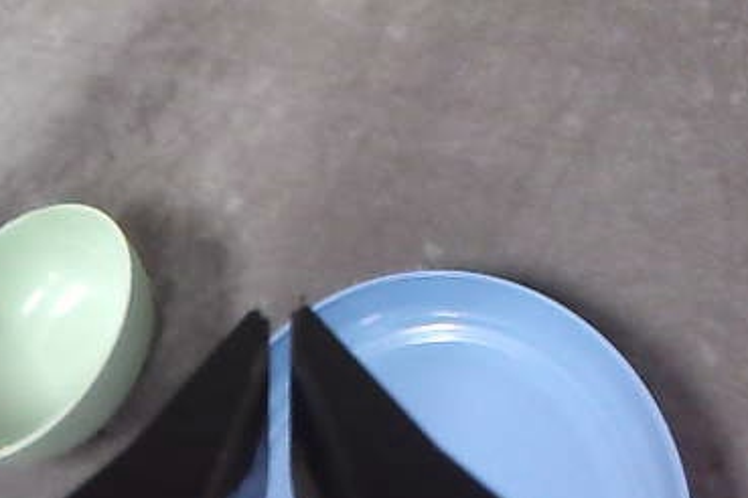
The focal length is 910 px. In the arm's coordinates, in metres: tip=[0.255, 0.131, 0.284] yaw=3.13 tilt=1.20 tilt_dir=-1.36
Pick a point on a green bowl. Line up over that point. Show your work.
Green bowl: pixel (27, 337)
Where the gripper would land: below the image
Error right in the image: about -0.287 m
Error up in the image: about 0.203 m
Image right, in the arm's axes = (cos(yaw), sin(yaw)) = (cos(3.13), sin(3.13)) = (-1.000, 0.012)
Image up, in the arm's axes = (-sin(yaw), cos(yaw)) = (-0.012, -1.000)
Move = error right * image right + error up * image up = -0.287 * (-1.000, 0.012) + 0.203 * (-0.012, -1.000) = (0.285, -0.206) m
Goal = tip + move = (0.255, 0.131) + (0.285, -0.206) = (0.540, -0.075) m
Length of the move = sqrt(0.285^2 + (-0.206)^2) = 0.352 m
Lined up before moving (within 0.02 m)? 0.352 >= 0.02, so no
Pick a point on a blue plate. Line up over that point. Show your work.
Blue plate: pixel (503, 430)
Where the gripper would land: below the image
Error right in the image: about -0.038 m
Error up in the image: about 0.101 m
Image right, in the arm's axes = (cos(yaw), sin(yaw)) = (cos(3.13), sin(3.13)) = (-1.000, 0.012)
Image up, in the arm's axes = (-sin(yaw), cos(yaw)) = (-0.012, -1.000)
Move = error right * image right + error up * image up = -0.038 * (-1.000, 0.012) + 0.101 * (-0.012, -1.000) = (0.037, -0.101) m
Goal = tip + move = (0.255, 0.131) + (0.037, -0.101) = (0.292, 0.030) m
Length of the move = sqrt(0.037^2 + (-0.101)^2) = 0.108 m
Lined up before moving (within 0.02 m)? 0.108 >= 0.02, so no
